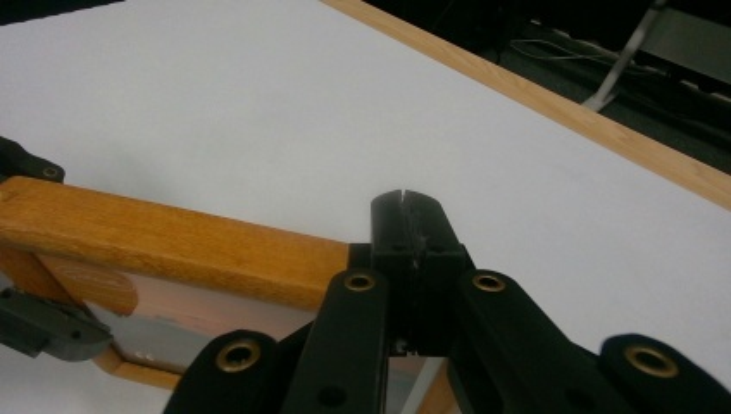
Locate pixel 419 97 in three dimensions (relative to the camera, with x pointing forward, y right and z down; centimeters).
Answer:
(39.1, 5.7, -11.4)

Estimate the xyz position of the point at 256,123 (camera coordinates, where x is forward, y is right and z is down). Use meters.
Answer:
(0.342, -0.099, -0.076)

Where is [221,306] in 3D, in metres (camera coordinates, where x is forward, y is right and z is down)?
(0.109, -0.042, 0.029)

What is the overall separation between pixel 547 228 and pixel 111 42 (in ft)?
1.597

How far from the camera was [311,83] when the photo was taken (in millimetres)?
392

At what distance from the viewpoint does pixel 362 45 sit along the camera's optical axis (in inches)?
18.04

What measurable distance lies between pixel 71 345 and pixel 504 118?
14.66 inches

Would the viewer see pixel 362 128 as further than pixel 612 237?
Yes

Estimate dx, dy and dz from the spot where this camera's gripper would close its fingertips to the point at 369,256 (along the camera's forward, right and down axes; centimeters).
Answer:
(-2.4, -0.8, 0.5)

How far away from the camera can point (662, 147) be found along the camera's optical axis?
391mm

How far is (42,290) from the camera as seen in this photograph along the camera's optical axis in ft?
0.448

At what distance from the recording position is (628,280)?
258 mm

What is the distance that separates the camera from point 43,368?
0.194 meters

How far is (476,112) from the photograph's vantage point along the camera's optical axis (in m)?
0.379

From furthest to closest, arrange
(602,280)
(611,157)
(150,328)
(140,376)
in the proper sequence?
(611,157) > (602,280) > (140,376) > (150,328)

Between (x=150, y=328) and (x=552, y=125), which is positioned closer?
(x=150, y=328)

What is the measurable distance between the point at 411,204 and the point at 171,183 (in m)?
0.247

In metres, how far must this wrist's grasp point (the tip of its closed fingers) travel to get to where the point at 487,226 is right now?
0.187

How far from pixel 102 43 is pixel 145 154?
0.684ft

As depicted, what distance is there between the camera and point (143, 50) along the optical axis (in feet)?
1.345

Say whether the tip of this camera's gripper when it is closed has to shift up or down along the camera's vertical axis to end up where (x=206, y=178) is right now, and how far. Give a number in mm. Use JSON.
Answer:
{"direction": "up", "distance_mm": 28}

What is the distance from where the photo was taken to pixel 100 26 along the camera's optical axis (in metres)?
0.437

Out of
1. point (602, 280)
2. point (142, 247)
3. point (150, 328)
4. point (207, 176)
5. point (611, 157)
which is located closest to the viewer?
point (142, 247)

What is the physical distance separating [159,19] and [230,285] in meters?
0.494

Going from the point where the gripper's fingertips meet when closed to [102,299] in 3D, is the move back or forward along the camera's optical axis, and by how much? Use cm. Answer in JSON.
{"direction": "forward", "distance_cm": 2.1}

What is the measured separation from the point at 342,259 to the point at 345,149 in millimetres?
233
